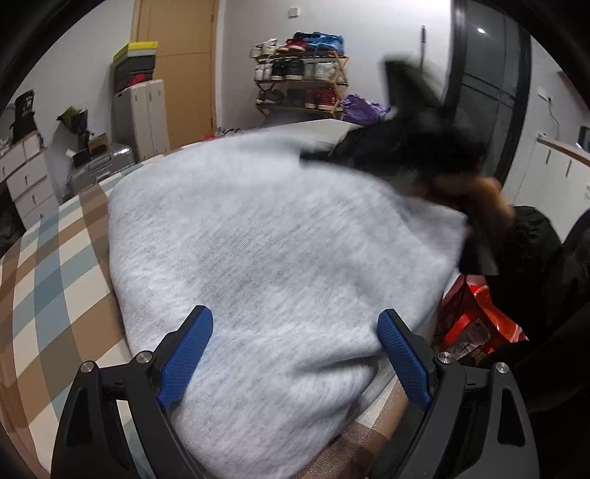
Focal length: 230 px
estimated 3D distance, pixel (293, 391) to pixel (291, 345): 2.2 centimeters
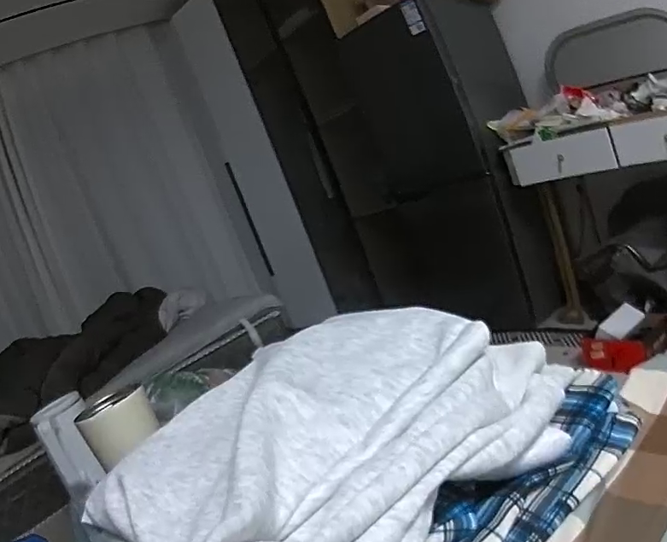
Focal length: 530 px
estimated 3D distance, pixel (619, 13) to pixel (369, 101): 103.9 centimeters
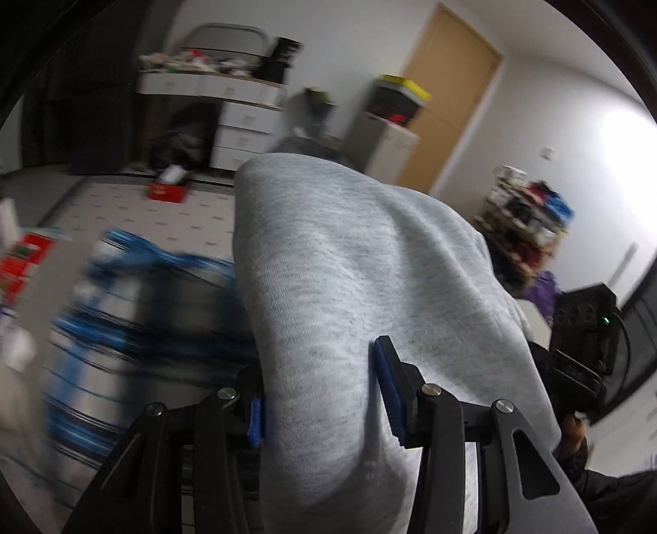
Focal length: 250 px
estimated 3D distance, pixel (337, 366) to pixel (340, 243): 7.0 centimeters
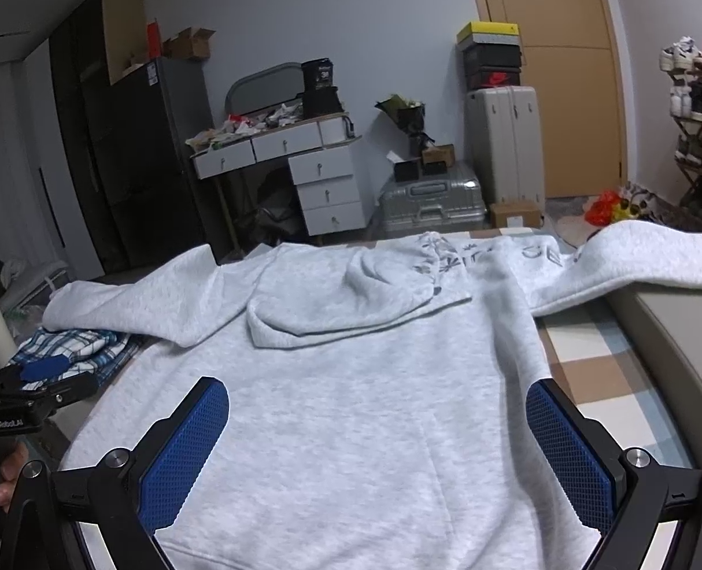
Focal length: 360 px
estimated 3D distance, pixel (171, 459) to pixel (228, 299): 53.7 centimeters
